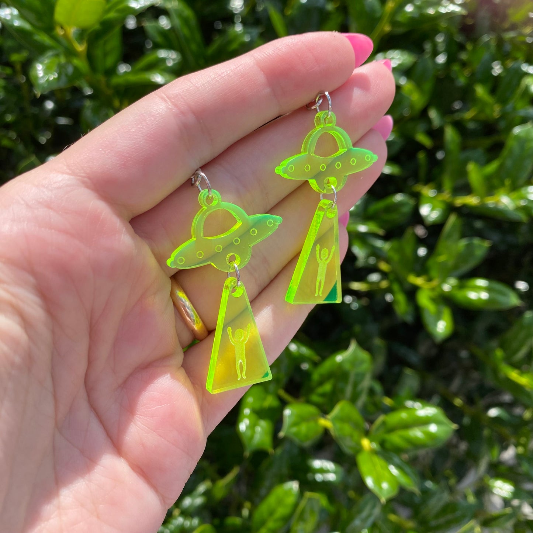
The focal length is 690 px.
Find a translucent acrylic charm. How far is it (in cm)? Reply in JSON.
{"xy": [236, 343], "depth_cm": 18.0}
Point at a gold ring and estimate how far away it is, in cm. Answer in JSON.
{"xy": [187, 311], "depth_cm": 18.0}
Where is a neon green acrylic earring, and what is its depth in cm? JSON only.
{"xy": [234, 301], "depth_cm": 18.2}
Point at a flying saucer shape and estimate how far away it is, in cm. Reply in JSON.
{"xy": [225, 241], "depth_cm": 17.9}
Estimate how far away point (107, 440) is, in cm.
16.3
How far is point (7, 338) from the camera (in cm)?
15.0
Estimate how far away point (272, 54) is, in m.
0.17
